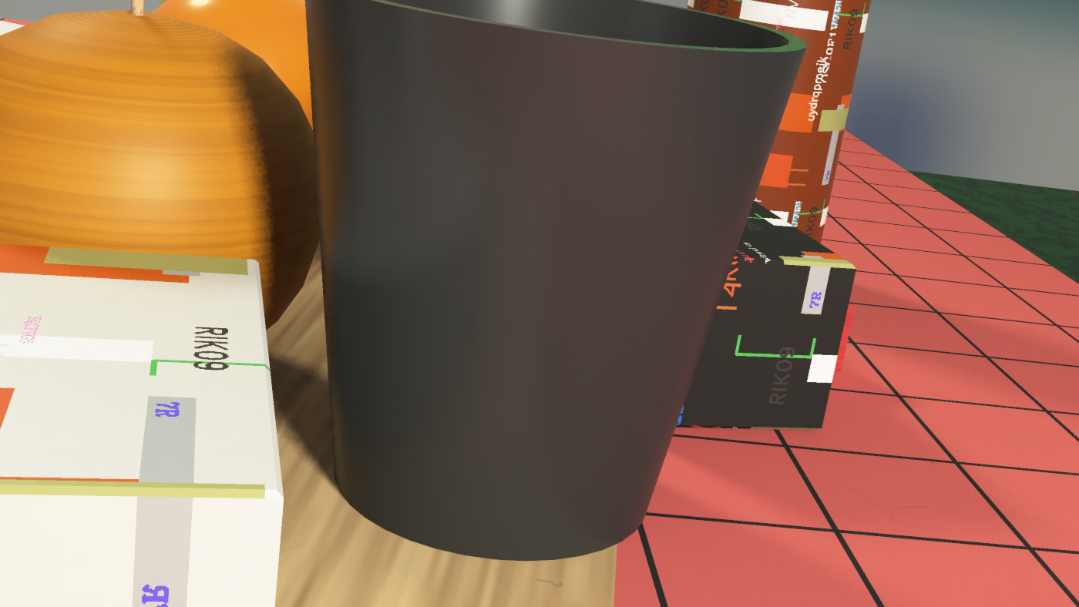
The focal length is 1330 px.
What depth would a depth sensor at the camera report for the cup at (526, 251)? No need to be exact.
20 centimetres
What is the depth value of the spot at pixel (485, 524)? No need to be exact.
22 centimetres
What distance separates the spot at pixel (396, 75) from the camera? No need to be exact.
20 centimetres
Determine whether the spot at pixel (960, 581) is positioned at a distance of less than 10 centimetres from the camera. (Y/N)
N
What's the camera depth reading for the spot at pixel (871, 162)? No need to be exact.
65 centimetres
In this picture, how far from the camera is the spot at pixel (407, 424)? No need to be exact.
22 centimetres
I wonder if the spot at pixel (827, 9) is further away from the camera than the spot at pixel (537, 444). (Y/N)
Y
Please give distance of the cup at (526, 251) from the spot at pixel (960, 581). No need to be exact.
11 centimetres
